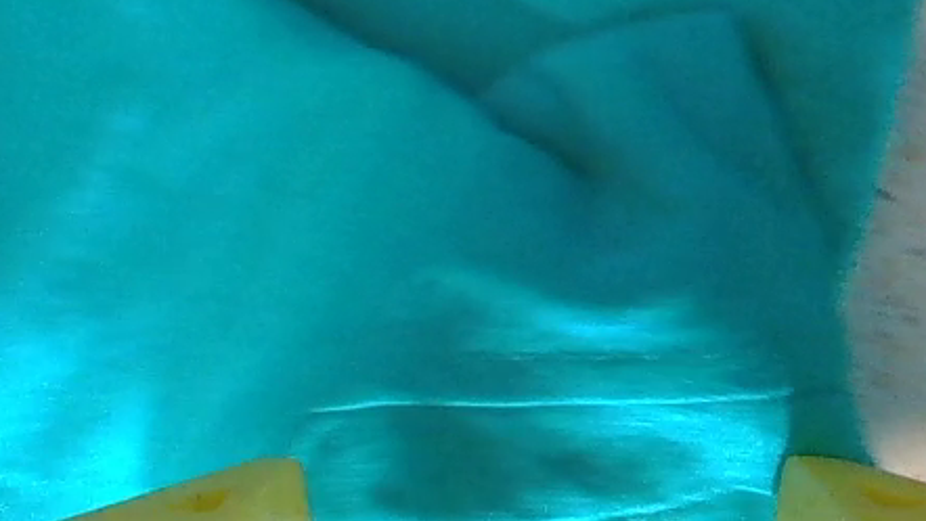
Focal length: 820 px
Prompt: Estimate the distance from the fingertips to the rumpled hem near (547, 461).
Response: Distance is 10 mm.

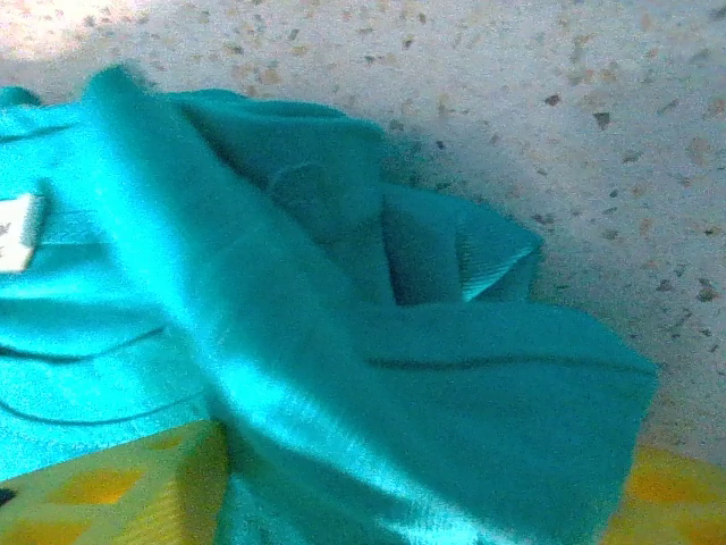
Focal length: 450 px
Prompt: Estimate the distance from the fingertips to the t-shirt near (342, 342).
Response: Distance is 33 mm.

